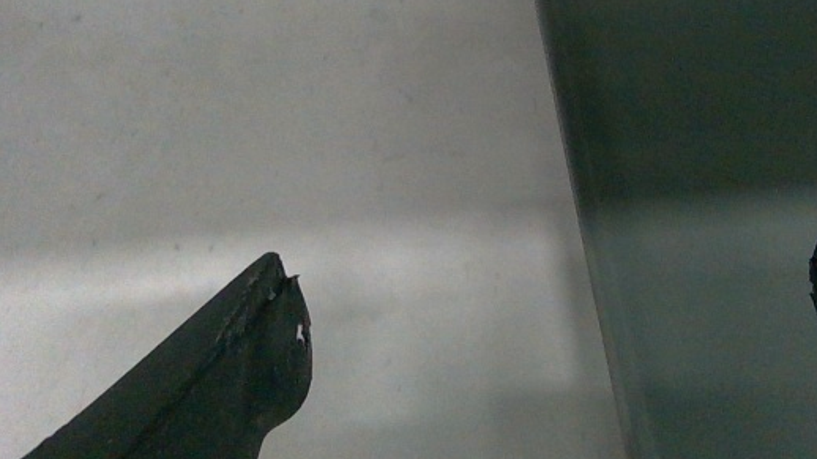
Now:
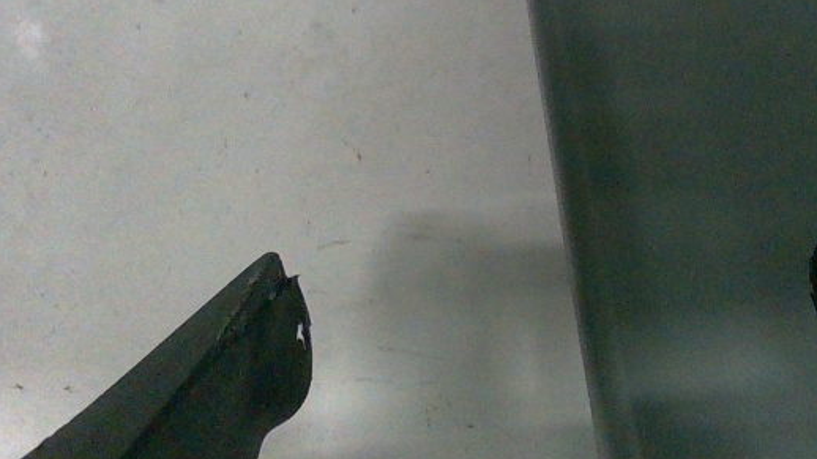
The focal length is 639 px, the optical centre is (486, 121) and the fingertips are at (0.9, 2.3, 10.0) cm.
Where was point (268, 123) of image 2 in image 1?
[339, 79]
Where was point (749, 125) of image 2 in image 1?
[713, 98]
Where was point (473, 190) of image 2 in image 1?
[495, 127]
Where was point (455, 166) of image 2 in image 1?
[480, 110]
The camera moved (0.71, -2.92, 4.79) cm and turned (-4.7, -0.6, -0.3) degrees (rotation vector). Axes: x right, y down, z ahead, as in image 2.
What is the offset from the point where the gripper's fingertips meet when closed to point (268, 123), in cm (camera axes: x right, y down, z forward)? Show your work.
Same point in image 1: (339, 79)
Lens distortion: small
Without the rotation = (339, 79) rotated by (4.7, 0.6, 0.3) degrees = (345, 25)
Shift in y = 25 - 123 = -98 px
Pixels from centre = 25 - 121 = -96 px
Depth = (focal length * move down - pixels from centre * move ahead) / shift = (639 * (-2.92) - (-96) * 4.79) / (-98) = (-1865.88 - (-459.84)) / (-98) = -1406.04 / (-98) = 14.3 cm
Right of the camera = (x - centre x) * depth / focal length = (268 - 486) * 14.3 / 639 = -4.9 cm
Down from the camera = (y - centre y) * depth / focal length = (123 - 121) * 14.3 / 639 = 0.0 cm
Offset = (right, down, depth) - fingertips = (-4.9, 0.0, 14.3) - (0.9, 2.3, 10.0) = (-5.8, -2.3, 4.3) cm
Between the fingers? no
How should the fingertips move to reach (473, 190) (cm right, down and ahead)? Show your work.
Same point in image 1: (495, 127)
Lens distortion: small
Without the rotation = (495, 127) rotated by (4.7, 0.6, 0.3) degrees = (502, 75)
Shift in y = 75 - 190 = -115 px
Pixels from centre = 75 - 121 = -46 px
Depth = (focal length * move down - pixels from centre * move ahead) / shift = (639 * (-2.92) - (-46) * 4.79) / (-115) = (-1865.88 - (-220.34)) / (-115) = -1645.54 / (-115) = 14.3 cm
Right of the camera = (x - centre x) * depth / focal length = (473 - 486) * 14.3 / 639 = -0.3 cm
Down from the camera = (y - centre y) * depth / focal length = (190 - 121) * 14.3 / 639 = 1.5 cm
Offset = (right, down, depth) - fingertips = (-0.3, 1.5, 14.3) - (0.9, 2.3, 10.0) = (-1.2, -0.8, 4.3) cm
Between the fingers? no
